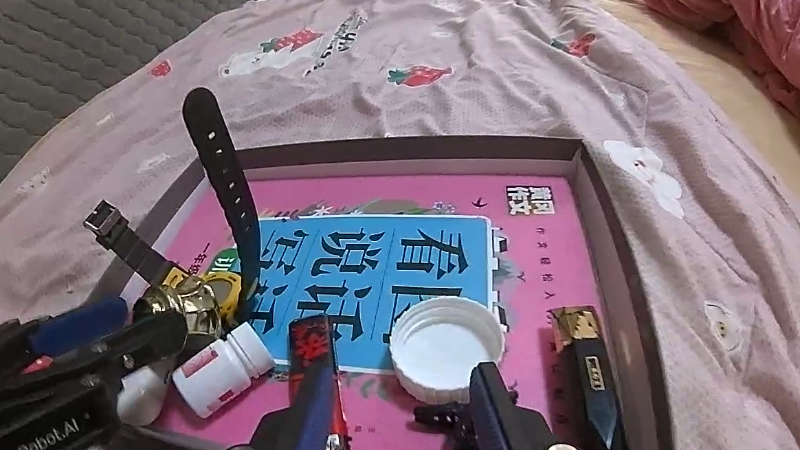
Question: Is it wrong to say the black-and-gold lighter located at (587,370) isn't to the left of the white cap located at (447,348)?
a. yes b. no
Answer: b. no

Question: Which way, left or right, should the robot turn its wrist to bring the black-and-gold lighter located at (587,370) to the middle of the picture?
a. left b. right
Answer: b. right

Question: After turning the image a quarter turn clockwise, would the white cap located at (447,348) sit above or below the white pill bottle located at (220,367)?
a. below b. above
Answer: a. below

